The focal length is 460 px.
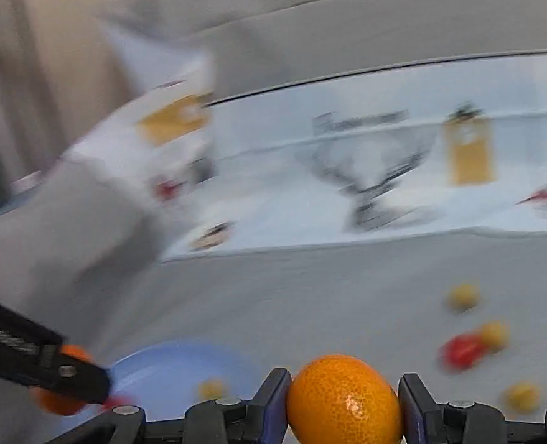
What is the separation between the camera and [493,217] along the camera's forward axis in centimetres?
54.6

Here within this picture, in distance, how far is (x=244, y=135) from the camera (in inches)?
29.32

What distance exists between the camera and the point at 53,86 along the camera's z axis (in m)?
1.079

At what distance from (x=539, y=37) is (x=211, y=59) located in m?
0.492

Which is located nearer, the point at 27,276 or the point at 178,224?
the point at 27,276

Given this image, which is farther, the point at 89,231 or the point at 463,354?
the point at 89,231

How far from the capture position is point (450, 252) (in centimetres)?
51.5

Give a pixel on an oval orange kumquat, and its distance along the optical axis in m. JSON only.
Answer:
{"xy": [345, 413], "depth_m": 0.113}

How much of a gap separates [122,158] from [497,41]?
1.836 feet

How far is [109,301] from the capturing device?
1.826 feet

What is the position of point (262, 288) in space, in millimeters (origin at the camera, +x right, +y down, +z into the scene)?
(-13, 78, 549)

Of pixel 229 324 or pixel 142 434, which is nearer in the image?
pixel 142 434

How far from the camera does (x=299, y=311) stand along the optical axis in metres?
0.495

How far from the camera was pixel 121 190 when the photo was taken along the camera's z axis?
2.040ft

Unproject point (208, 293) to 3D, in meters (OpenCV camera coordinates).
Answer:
(-0.081, 0.086, 0.571)

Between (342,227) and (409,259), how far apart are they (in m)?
0.127

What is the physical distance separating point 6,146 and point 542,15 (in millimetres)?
986

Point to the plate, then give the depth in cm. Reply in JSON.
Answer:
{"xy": [177, 362], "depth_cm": 44.5}

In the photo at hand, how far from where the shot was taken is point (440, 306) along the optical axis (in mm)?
440
